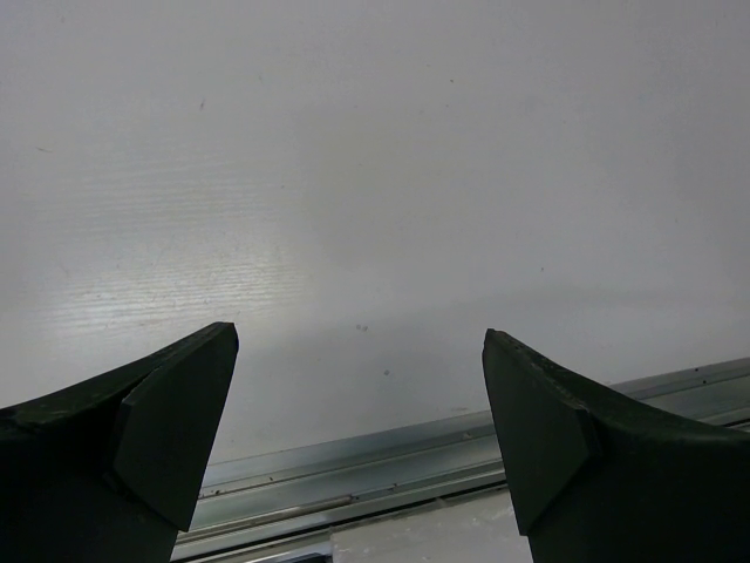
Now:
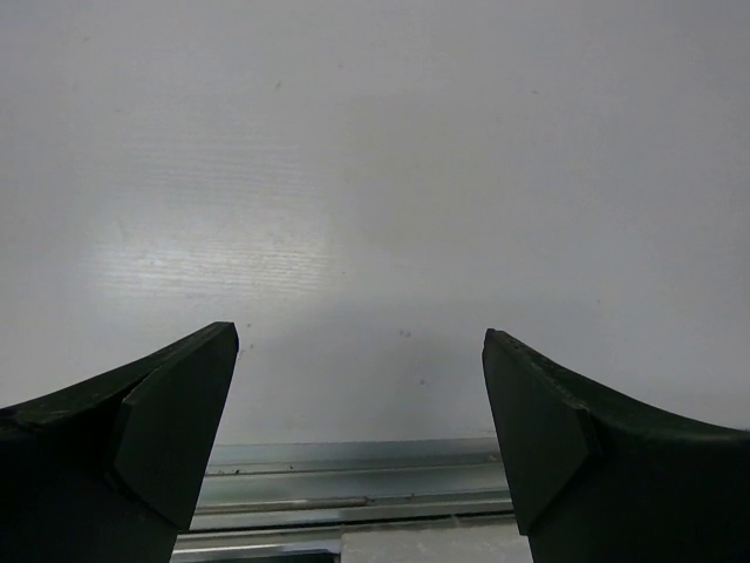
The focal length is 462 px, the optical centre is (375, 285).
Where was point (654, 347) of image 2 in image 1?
[602, 305]
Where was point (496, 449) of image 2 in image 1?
[469, 426]
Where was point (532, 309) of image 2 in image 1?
[482, 285]
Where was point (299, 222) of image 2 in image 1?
[242, 234]
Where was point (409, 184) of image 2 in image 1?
[346, 183]
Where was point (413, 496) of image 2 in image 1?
[396, 486]
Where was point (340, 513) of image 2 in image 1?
[326, 515]
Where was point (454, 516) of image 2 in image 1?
[438, 499]
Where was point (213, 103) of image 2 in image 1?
[139, 129]
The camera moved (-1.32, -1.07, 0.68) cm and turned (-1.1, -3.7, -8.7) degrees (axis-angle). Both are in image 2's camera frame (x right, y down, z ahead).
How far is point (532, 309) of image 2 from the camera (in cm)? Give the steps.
Match in image 1: (482, 285)
Lens distortion: small
With the camera's turn undone = (482, 285) rotated by (1.1, 3.7, 8.7) degrees = (513, 295)
Disparity in x = 513 - 532 = -19 px
Pixels from centre = 513 - 375 = 138 px
Depth = (focal length × move right - pixels from centre × move ahead) / disparity = (462 × (-1.32) - 138 × 0.68) / (-19) = (-609.84 - 93.84) / (-19) = -703.68 / (-19) = 37.0 cm
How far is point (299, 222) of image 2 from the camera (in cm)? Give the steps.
Match in image 1: (242, 234)
Lens distortion: small
With the camera's turn undone = (242, 234) rotated by (1.1, 3.7, 8.7) degrees = (283, 209)
Disparity in x = 283 - 299 = -16 px
Pixels from centre = 283 - 375 = -92 px
Depth = (focal length × move right - pixels from centre × move ahead) / disparity = (462 × (-1.32) - (-92) × 0.68) / (-16) = (-609.84 - (-62.56)) / (-16) = -547.28 / (-16) = 34.2 cm
